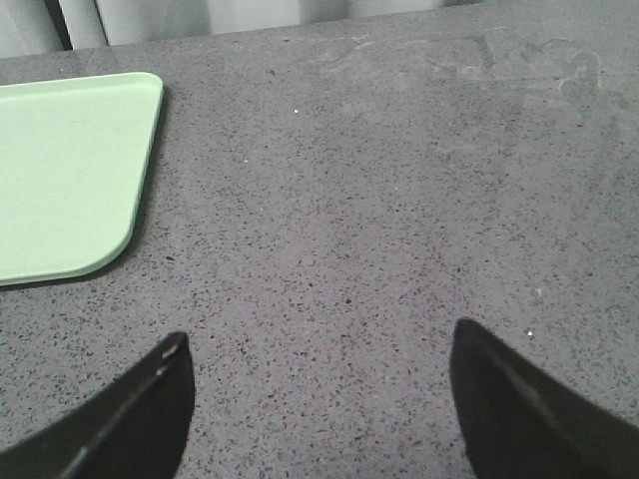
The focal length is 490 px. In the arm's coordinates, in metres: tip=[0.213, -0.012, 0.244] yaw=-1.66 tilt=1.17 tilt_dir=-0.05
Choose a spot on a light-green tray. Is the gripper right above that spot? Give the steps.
Light-green tray: pixel (59, 171)
Spot straight below the gripper: below the image
Error right in the image: about -0.227 m
Error up in the image: about 0.263 m
Image right, in the arm's axes = (cos(yaw), sin(yaw)) = (cos(-1.66), sin(-1.66)) = (-0.089, -0.996)
Image up, in the arm's axes = (-sin(yaw), cos(yaw)) = (0.996, -0.089)
Move = error right * image right + error up * image up = -0.227 * (-0.089, -0.996) + 0.263 * (0.996, -0.089) = (0.282, 0.203) m
Goal = tip + move = (0.213, -0.012) + (0.282, 0.203) = (0.495, 0.191) m
Length of the move = sqrt(0.282^2 + 0.203^2) = 0.347 m
Lined up (within 0.02 m)? 0.347 >= 0.02, so no
